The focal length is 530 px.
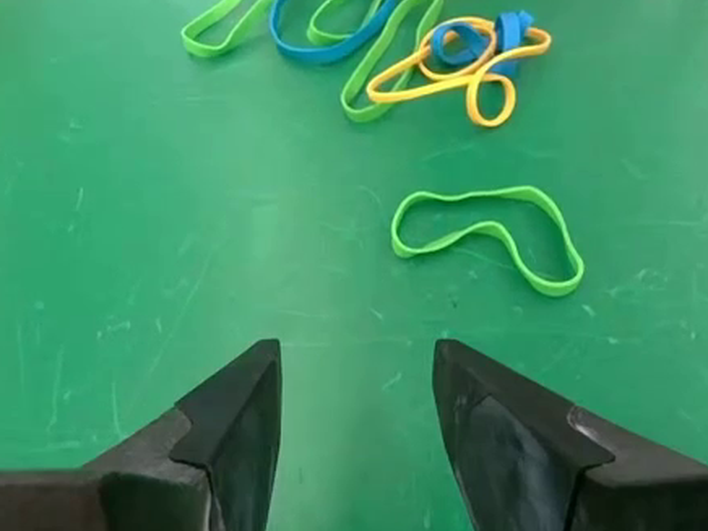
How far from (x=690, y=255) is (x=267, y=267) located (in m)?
0.140

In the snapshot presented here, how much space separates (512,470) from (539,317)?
10.4cm

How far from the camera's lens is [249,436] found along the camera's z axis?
7.3cm

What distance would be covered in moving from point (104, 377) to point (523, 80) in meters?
0.197

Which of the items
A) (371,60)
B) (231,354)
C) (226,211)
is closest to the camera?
(231,354)

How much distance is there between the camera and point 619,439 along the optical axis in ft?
0.221

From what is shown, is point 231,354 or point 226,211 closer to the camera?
point 231,354

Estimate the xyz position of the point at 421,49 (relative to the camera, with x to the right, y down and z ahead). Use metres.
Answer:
(0.027, -0.089, 0.222)

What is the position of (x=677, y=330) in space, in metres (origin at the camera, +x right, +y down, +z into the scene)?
(0.097, 0.020, 0.166)

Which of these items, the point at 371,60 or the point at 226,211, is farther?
the point at 371,60

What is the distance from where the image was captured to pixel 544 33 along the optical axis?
0.739 feet

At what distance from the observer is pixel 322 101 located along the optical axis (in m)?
0.225

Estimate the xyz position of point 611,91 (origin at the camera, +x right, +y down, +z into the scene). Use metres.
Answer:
(0.099, -0.067, 0.213)

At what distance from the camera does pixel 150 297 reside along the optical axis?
0.611 ft

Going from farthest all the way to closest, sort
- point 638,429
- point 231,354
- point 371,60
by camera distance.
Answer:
1. point 371,60
2. point 231,354
3. point 638,429

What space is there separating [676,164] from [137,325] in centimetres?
19.9

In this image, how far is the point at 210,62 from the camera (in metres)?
0.245

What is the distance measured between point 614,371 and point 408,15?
0.575 ft

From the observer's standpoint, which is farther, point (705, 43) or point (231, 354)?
point (705, 43)

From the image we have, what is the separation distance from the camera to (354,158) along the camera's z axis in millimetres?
209

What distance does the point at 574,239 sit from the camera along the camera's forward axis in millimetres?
183

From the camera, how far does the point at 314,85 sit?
0.231m

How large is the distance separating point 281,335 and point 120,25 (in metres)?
0.201
